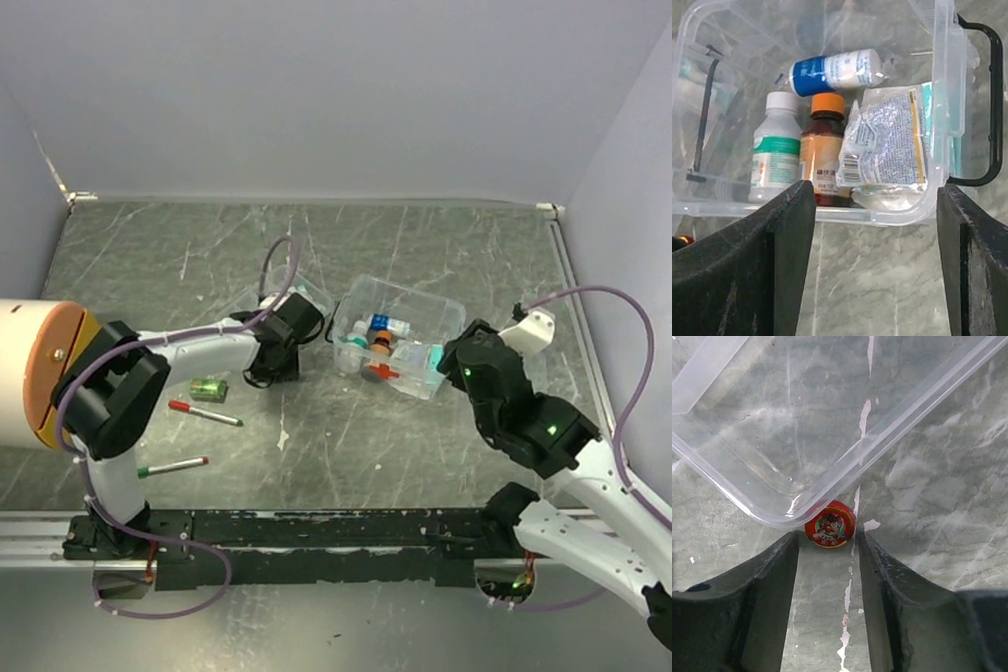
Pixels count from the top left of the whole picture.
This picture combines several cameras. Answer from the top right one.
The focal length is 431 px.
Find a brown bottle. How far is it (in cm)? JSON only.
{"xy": [824, 148], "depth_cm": 35.1}
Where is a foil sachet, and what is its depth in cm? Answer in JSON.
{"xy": [886, 141], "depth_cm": 32.7}
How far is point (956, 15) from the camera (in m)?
0.266
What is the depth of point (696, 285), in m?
0.063
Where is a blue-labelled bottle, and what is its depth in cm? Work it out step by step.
Position in the image: (834, 69)
Edge pixels: (833, 56), (838, 89)
Apparent size = sqrt((838 - 833)^2 + (89 - 56)^2) = 33 px
True size: about 3.0 cm
Distance = focal length * true size / apparent size = 431 * 3.0 / 33 = 39.2 cm
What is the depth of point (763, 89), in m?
0.445
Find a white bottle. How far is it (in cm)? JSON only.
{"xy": [777, 148], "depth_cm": 36.8}
